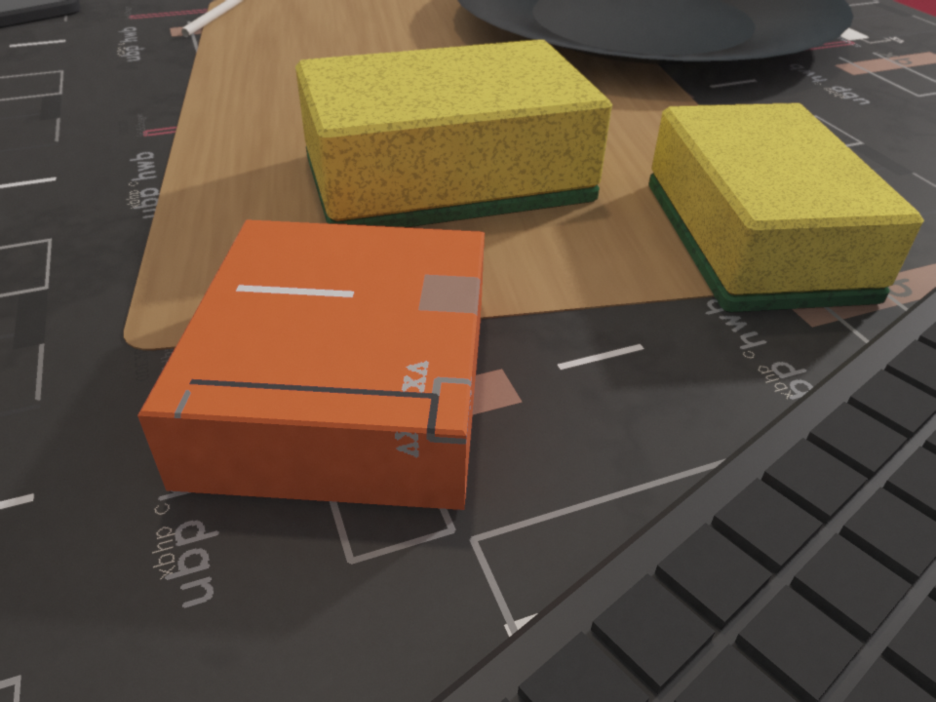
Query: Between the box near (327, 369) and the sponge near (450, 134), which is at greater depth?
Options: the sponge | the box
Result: the sponge
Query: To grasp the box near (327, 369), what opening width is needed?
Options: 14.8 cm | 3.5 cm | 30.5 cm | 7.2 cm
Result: 7.2 cm
